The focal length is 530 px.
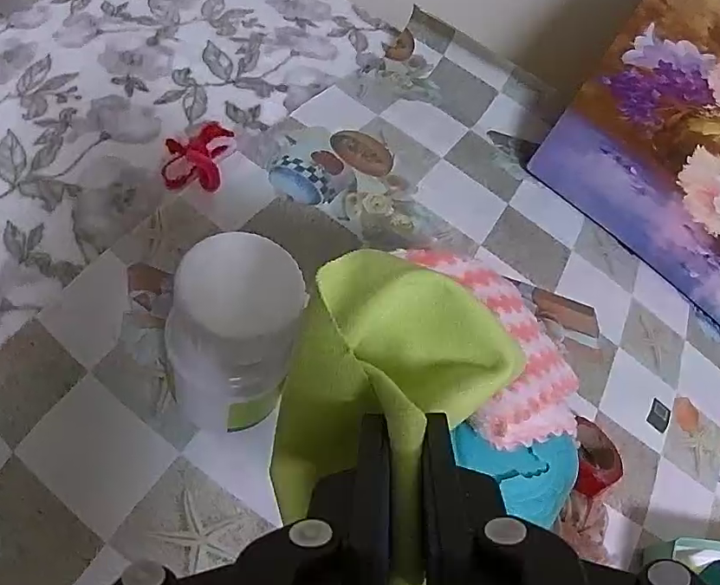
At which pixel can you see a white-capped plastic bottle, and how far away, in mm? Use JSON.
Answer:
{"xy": [236, 327], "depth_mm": 185}

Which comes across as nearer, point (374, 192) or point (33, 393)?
point (33, 393)

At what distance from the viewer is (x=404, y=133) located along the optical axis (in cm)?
43.1

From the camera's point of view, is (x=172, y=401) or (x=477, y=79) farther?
(x=477, y=79)

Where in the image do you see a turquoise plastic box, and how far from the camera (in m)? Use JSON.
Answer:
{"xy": [529, 474], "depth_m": 0.199}

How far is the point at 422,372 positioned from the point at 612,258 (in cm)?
34.8

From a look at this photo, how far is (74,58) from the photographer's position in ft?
1.230

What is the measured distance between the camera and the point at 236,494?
0.246 meters

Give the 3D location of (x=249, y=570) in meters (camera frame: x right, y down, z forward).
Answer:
(-0.016, 0.040, 0.068)

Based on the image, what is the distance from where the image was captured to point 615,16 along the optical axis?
42.5 centimetres

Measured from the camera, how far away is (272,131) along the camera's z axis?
1.275ft

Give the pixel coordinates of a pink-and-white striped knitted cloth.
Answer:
(525,361)

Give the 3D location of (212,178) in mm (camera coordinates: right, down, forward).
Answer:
(-97, -74, 333)

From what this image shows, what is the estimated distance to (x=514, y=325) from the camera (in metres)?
0.238

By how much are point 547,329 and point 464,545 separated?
0.310 metres

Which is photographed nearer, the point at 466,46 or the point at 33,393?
the point at 33,393

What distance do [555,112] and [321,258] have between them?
28.2 centimetres

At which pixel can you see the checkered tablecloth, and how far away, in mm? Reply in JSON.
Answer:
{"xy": [70, 435], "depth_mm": 234}

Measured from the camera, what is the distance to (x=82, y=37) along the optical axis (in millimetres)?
392

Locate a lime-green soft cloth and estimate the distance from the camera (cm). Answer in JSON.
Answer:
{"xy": [391, 340], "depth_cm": 14.7}

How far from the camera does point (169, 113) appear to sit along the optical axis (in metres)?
0.369

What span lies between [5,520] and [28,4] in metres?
1.146
